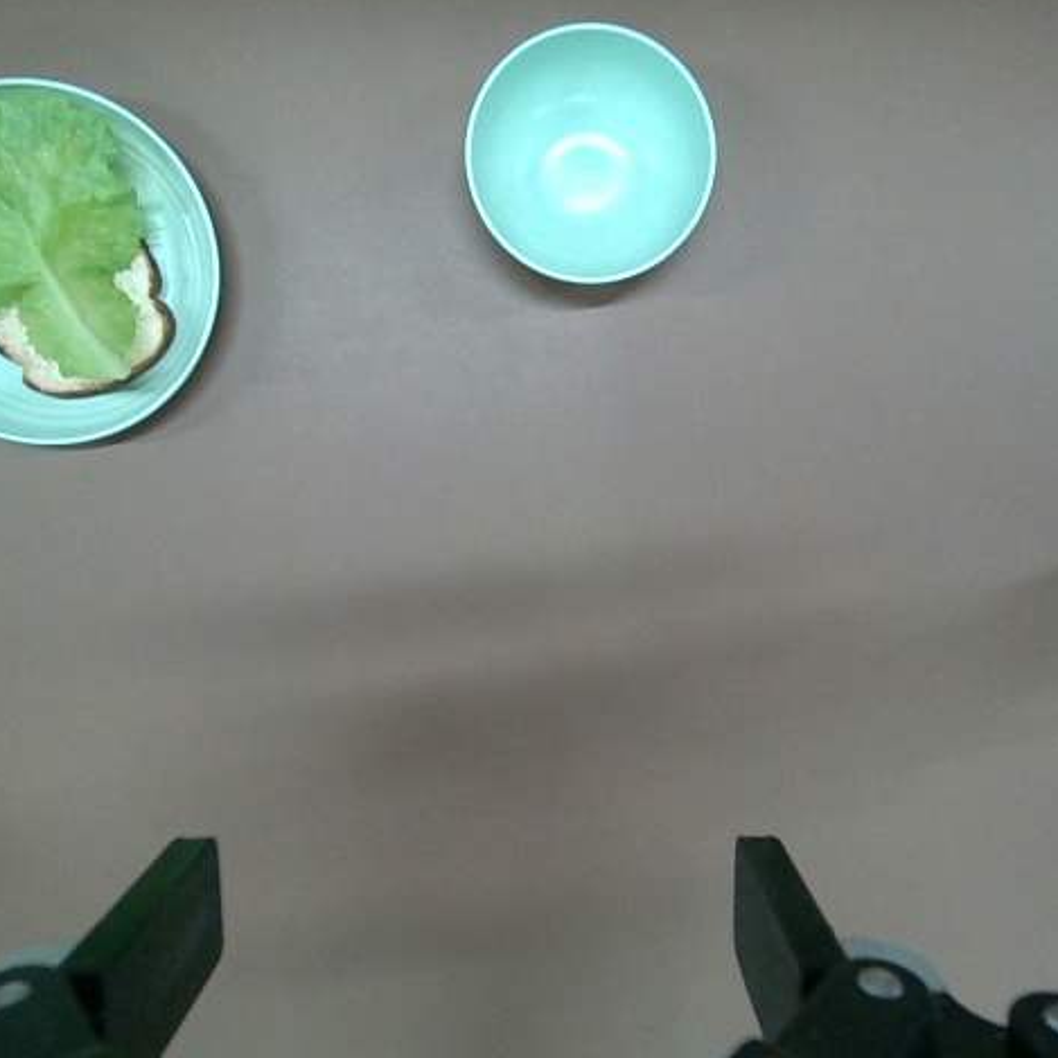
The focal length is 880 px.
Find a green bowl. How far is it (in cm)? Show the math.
Pixel: (589, 154)
Endpoints: (591, 23), (591, 283)
Size in pixels = 283 - 23 = 260 px
Physical size ≈ 13.6 cm
Depth = focal length × physical size / size in pixels = 880 × 13.6 / 260 = 46.0 cm
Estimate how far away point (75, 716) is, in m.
0.55
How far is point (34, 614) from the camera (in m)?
0.54
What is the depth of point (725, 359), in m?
0.54
